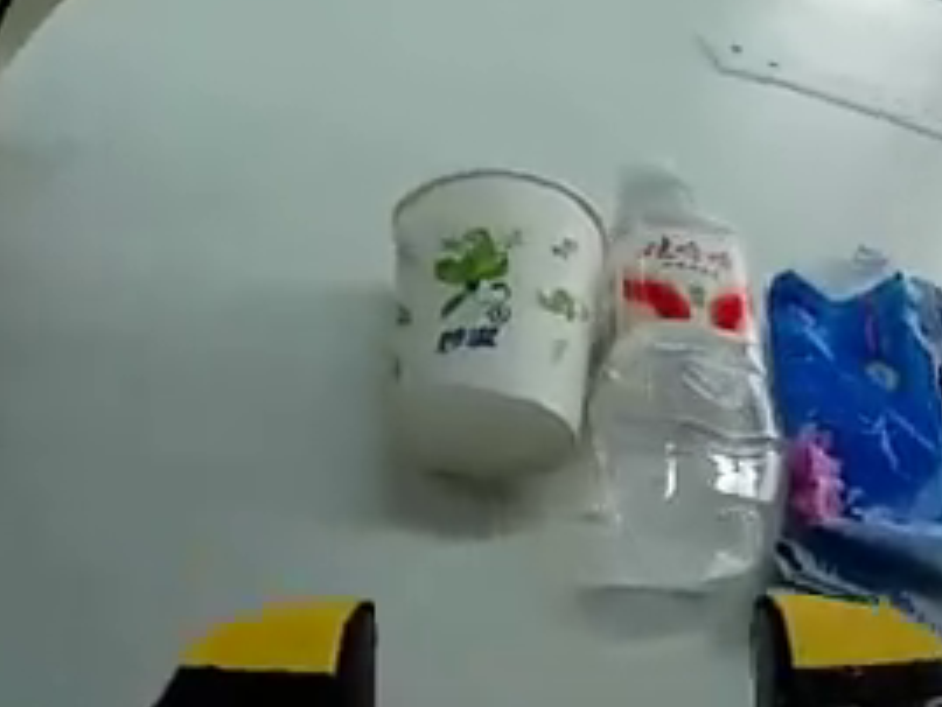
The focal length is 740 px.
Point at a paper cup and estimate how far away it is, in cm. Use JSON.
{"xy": [499, 250], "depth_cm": 21.4}
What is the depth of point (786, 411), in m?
0.253
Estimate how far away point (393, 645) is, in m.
0.183
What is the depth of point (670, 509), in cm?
21.1
